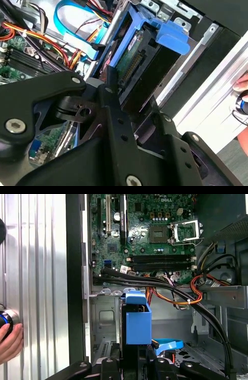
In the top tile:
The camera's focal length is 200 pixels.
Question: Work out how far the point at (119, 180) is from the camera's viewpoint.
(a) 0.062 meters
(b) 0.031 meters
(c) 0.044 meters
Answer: (a) 0.062 meters

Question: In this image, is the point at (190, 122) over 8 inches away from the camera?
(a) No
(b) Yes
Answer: (b) Yes

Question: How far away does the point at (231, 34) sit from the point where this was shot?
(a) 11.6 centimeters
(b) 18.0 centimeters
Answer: (b) 18.0 centimeters

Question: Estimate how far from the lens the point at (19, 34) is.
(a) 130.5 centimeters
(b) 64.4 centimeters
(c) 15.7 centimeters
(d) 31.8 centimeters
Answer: (d) 31.8 centimeters

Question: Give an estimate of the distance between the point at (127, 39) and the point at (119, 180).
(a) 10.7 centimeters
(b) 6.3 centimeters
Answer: (a) 10.7 centimeters

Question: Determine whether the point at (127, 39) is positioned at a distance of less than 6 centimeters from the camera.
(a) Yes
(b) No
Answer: (b) No

